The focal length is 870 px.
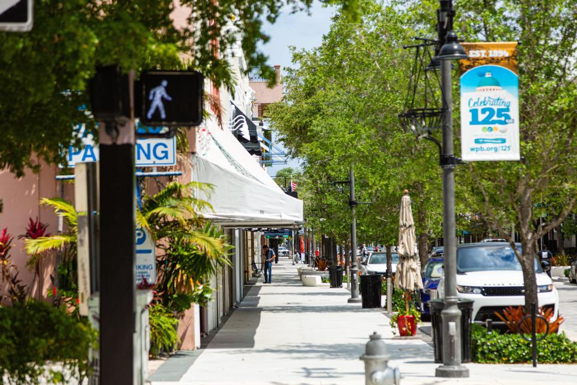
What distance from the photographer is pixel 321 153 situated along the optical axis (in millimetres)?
28969

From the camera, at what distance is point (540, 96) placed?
44.7 ft

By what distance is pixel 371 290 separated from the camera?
2539 centimetres

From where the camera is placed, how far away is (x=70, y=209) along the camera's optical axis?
11844 millimetres

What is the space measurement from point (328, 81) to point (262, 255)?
2404 cm

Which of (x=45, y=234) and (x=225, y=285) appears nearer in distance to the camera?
(x=45, y=234)

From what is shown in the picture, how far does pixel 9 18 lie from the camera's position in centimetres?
431

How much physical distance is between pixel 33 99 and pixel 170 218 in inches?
332

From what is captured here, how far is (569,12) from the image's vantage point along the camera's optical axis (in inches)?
533

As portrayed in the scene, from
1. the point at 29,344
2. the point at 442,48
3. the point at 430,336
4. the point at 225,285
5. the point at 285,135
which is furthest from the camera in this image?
the point at 285,135

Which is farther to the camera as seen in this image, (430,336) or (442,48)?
(430,336)

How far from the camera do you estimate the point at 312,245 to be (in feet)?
258

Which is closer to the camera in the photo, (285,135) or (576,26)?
(576,26)

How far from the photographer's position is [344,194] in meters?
33.8

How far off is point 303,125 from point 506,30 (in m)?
31.7

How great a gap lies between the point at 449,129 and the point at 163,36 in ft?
20.4

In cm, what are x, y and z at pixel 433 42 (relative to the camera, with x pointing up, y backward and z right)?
(221, -1287, 214)

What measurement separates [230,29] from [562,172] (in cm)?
814

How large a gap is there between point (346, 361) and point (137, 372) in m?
7.93

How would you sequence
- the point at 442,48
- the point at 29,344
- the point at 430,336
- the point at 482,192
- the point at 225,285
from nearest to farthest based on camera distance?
the point at 29,344 → the point at 442,48 → the point at 482,192 → the point at 430,336 → the point at 225,285

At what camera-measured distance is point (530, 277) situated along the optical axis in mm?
14016

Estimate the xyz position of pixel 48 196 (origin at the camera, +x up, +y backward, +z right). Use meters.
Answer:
(-0.06, -13.62, -3.74)

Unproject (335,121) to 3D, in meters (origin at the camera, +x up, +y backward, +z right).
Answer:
(2.17, -26.84, 1.45)
